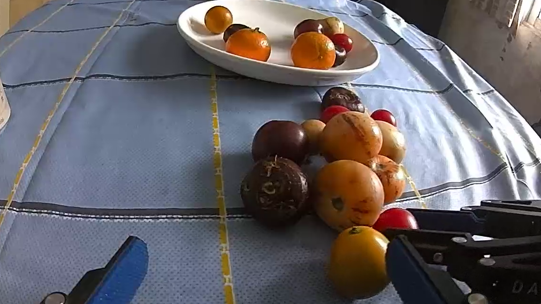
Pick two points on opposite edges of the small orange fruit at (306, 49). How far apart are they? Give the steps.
Actual span ≈ 4.6 cm
Endpoints: (290, 48), (335, 52)
Apparent span = √((335 − 290)² + (52 − 48)²) = 45 px
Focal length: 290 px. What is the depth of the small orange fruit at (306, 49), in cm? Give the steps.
Distance = focal length × actual span ÷ apparent span = 290 × 4.6 ÷ 45 = 29.6 cm
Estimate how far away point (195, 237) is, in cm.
16.2
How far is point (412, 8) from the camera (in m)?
1.312
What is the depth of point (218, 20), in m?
0.337
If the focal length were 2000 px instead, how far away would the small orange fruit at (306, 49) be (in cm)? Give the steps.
Distance = focal length × actual span ÷ apparent span = 2000 × 4.6 ÷ 45 = 204.4 cm
